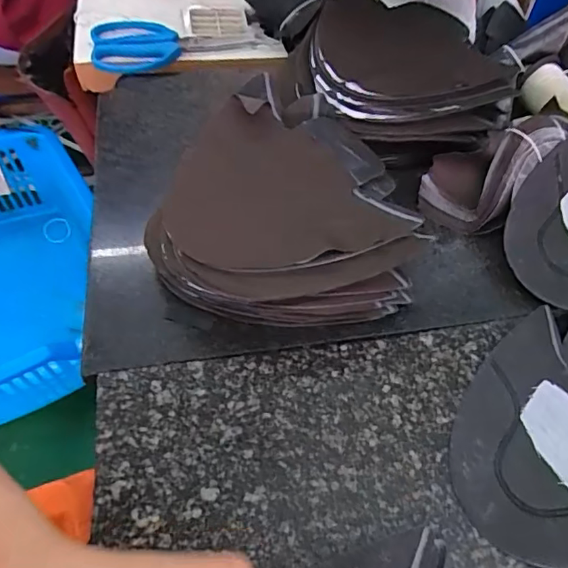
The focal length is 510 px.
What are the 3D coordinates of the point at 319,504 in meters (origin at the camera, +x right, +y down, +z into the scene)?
(0.023, 0.141, 0.314)

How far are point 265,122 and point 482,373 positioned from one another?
27.9 centimetres

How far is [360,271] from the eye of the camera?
36.8 centimetres

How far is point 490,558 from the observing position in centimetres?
29.4

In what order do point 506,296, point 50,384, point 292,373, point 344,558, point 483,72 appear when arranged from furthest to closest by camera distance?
point 50,384 → point 483,72 → point 506,296 → point 292,373 → point 344,558

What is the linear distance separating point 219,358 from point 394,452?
142mm

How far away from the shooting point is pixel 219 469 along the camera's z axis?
328mm

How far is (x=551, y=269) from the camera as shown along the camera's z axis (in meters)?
0.42

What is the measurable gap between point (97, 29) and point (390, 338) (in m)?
0.54

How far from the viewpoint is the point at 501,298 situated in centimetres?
41.2

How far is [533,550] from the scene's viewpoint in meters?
0.29

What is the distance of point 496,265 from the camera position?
16.99 inches

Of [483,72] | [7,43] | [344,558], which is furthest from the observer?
[7,43]

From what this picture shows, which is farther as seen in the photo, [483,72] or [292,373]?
[483,72]

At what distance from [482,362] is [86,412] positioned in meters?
0.76

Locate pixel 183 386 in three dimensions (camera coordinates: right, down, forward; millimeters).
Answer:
(-68, 74, 363)

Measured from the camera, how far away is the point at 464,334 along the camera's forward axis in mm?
392

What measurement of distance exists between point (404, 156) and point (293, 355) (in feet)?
0.77

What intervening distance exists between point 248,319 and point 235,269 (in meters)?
0.05

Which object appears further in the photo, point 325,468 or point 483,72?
point 483,72

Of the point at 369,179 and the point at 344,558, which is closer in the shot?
the point at 344,558

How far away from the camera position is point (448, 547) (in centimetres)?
29.8

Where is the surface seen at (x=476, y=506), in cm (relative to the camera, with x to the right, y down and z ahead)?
(12.6, 14.6, 31.1)
